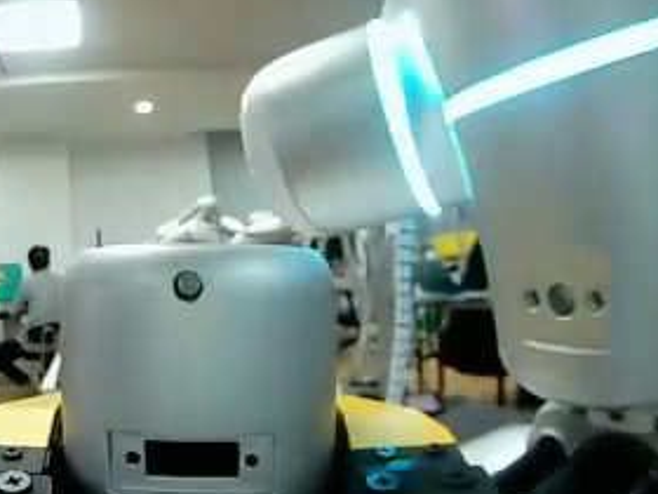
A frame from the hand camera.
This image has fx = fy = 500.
Q: Which one is farther, camera-wise: the point at (529, 8) or the point at (90, 59)?
A. the point at (529, 8)
B. the point at (90, 59)
A: B.
Q: For this image, determine the depth of the point at (27, 43).
A. 263.0 cm
B. 136.3 cm
A: A.
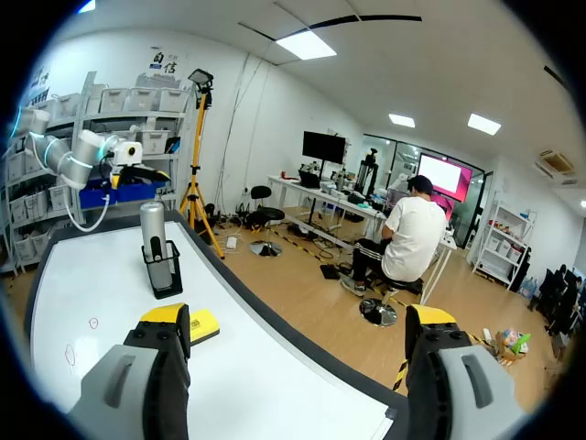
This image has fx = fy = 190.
Q: Which one is farther, camera-wise: the point at (293, 346) or the point at (201, 346)?
A. the point at (293, 346)
B. the point at (201, 346)
A: A.
Q: For this image, determine the depth of the probe at (153, 230).
A. 61.8 cm
B. 28.7 cm
A: B.
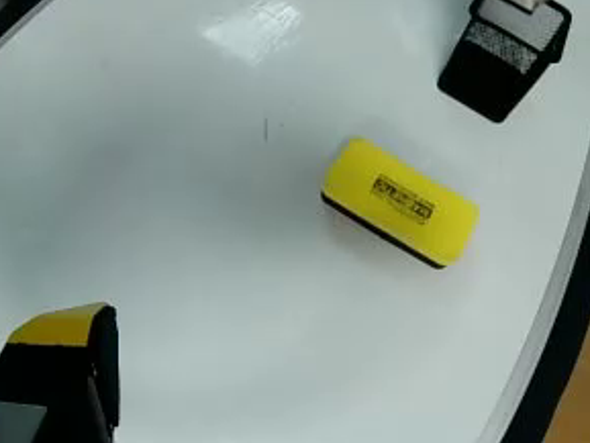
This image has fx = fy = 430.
Q: Which one is farther, camera-wise: the point at (11, 21) or the eraser at (399, 201)?
A. the eraser at (399, 201)
B. the point at (11, 21)
A: B.
Q: For this image, determine the depth of the point at (207, 346).
A. 28.6 cm
B. 60.3 cm
C. 41.5 cm
D. 19.7 cm
A: A.
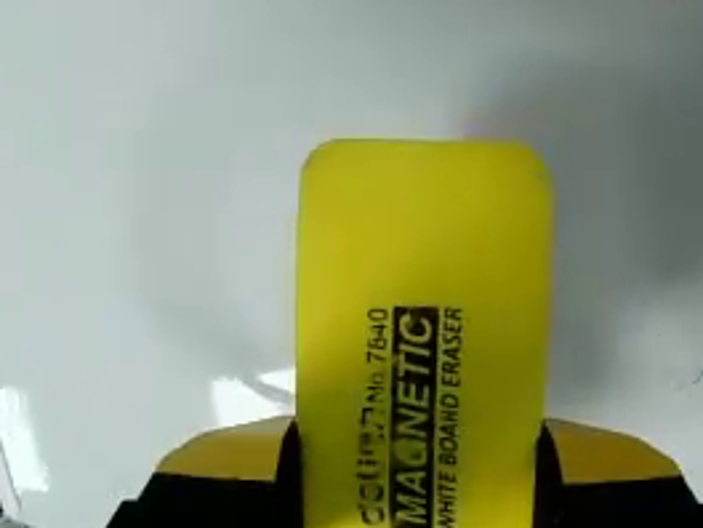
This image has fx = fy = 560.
Q: Which one is farther, camera-wise: the point at (667, 393) or the eraser at (424, 398)?
A. the point at (667, 393)
B. the eraser at (424, 398)
A: A.
Q: For this image, determine the depth of the point at (347, 38).
A. 65.7 cm
B. 11.1 cm
C. 20.1 cm
D. 36.3 cm
A: C.
